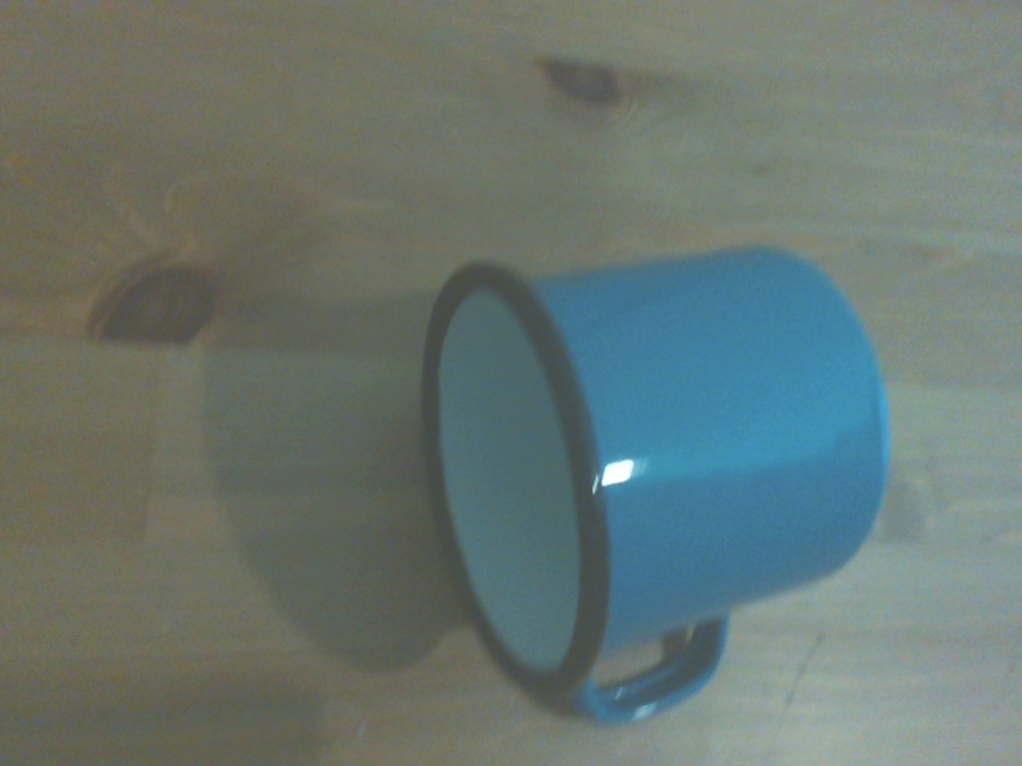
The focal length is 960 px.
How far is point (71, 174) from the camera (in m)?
0.254
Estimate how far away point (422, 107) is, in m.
0.285
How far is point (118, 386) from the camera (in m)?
0.252
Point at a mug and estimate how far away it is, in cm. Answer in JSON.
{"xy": [658, 439], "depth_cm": 19.2}
